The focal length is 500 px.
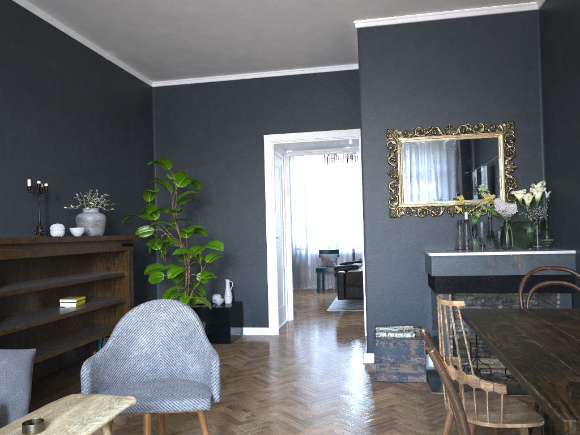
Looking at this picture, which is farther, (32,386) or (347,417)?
(32,386)

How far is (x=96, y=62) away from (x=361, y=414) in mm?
3983

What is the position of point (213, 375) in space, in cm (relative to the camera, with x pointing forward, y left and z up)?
(238, 36, -71)

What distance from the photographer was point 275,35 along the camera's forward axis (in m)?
4.71

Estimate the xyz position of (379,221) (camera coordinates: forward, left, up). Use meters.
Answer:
(4.40, -0.78, 0.04)

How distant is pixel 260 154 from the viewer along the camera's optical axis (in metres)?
5.77

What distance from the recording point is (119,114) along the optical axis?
5.25 meters

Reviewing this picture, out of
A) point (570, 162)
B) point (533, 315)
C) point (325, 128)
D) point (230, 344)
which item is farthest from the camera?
point (325, 128)

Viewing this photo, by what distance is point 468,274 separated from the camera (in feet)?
12.1

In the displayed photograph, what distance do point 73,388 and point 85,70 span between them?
283cm

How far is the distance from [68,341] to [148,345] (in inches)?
61.2

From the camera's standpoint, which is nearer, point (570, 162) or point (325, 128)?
point (570, 162)

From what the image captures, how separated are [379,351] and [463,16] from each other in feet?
9.46

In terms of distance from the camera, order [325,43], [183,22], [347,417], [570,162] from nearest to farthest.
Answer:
[347,417]
[570,162]
[183,22]
[325,43]

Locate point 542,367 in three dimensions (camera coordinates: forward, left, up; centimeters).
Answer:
(150, -76, -43)

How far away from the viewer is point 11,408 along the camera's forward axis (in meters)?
2.43

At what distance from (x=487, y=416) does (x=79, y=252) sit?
3015 millimetres

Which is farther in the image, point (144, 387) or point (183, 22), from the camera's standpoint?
point (183, 22)

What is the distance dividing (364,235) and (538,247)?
138 centimetres

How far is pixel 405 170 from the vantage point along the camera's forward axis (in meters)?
4.34

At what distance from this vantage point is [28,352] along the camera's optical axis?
2.55 metres

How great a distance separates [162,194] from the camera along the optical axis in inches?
236

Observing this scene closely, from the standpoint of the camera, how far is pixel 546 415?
2.39m
